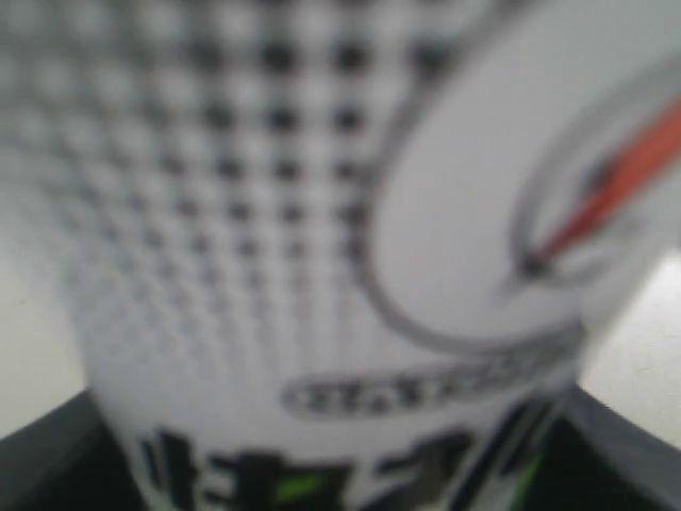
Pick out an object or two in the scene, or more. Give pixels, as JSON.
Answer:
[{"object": "blurred label", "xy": [319, 265]}]

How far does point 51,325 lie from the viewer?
0.198m

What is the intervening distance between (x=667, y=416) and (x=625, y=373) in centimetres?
1.5

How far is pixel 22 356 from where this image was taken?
0.618 feet

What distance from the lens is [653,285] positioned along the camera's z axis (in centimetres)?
17.9

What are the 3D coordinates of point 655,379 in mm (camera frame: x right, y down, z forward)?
(92, 43, 153)

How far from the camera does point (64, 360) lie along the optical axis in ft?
0.605

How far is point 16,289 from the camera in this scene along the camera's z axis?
0.710ft

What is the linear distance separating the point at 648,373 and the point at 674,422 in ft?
0.051

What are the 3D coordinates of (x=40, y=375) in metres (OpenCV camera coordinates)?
(-0.101, 0.049, 0.181)

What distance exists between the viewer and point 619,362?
158mm

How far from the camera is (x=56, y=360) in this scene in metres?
0.185

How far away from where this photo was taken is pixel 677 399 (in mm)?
148
